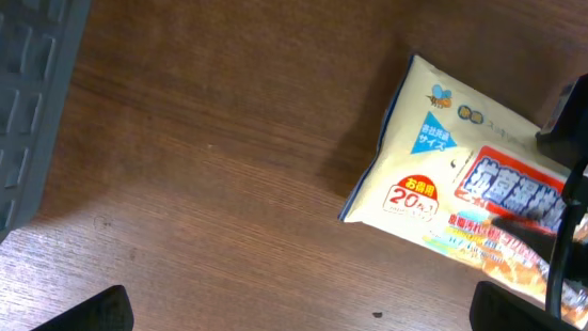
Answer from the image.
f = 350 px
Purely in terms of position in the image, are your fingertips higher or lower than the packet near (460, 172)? Lower
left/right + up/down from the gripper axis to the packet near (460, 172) Right: 11.6cm, down: 3.5cm
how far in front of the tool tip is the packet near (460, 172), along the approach About 16.1cm
